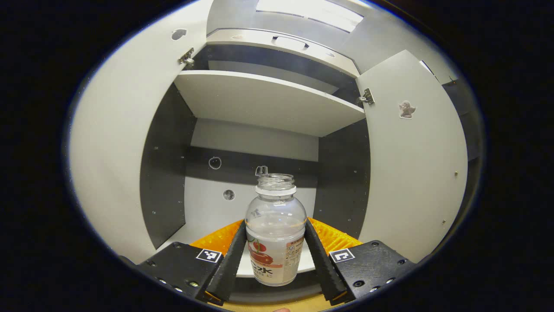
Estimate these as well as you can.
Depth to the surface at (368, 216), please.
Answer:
around 24.5 centimeters
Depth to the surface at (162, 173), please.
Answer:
around 23.0 centimeters
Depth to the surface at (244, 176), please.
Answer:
around 44.0 centimeters
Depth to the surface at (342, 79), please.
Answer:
around 34.4 centimeters
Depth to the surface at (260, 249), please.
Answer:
around 10.7 centimeters
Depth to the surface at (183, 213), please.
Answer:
around 35.4 centimeters
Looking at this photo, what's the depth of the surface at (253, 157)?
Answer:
around 45.3 centimeters
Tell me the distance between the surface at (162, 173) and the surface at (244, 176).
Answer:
around 26.0 centimeters
